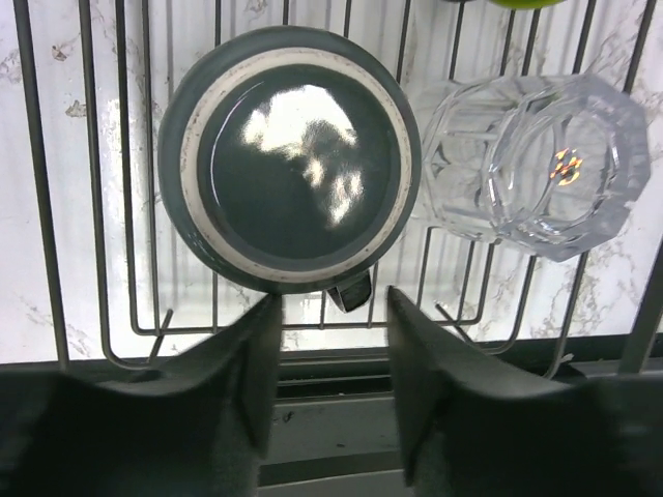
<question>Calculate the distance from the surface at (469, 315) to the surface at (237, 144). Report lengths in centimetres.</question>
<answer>23.2 centimeters.</answer>
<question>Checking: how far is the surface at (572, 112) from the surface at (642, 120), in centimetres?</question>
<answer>2.9 centimeters.</answer>
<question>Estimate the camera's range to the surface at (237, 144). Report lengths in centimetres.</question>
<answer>11.2 centimeters.</answer>
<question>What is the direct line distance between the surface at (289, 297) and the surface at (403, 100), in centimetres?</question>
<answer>15.9 centimeters.</answer>
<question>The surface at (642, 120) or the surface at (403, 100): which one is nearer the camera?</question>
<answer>The surface at (403, 100).</answer>
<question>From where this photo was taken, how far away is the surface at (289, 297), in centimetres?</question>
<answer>25.4 centimeters.</answer>
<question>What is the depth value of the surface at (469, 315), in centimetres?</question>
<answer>29.3 centimeters.</answer>
